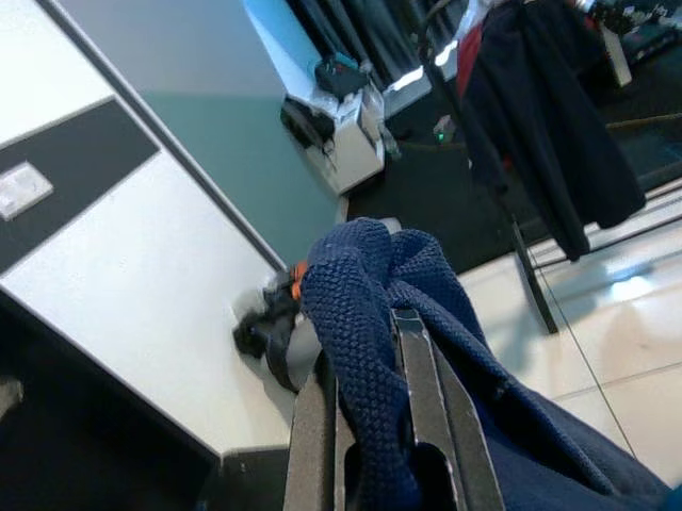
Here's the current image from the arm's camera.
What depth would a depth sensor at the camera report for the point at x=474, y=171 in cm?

Roughly 98.8 cm

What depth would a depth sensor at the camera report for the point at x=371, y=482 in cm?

Roughly 6.2 cm

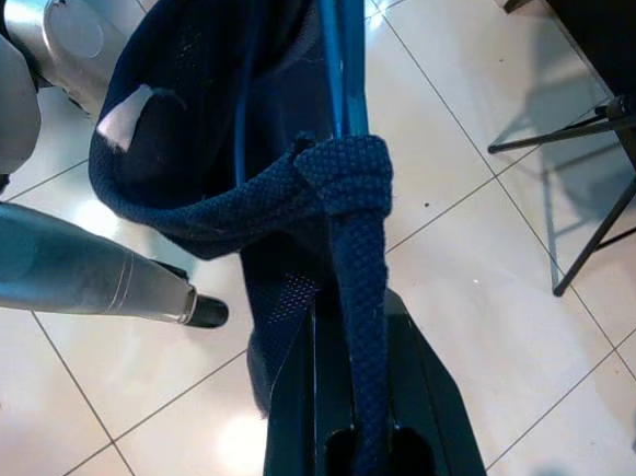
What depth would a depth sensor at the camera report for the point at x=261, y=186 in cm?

Roughly 7.6 cm

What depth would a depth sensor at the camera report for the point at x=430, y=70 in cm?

Roughly 115.5 cm

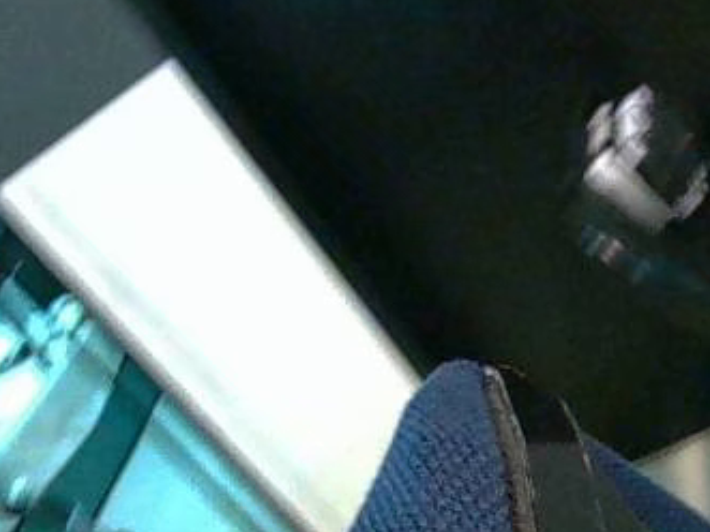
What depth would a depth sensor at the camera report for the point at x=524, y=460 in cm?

Roughly 8.1 cm

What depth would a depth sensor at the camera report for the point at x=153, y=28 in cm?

Roughly 112.2 cm

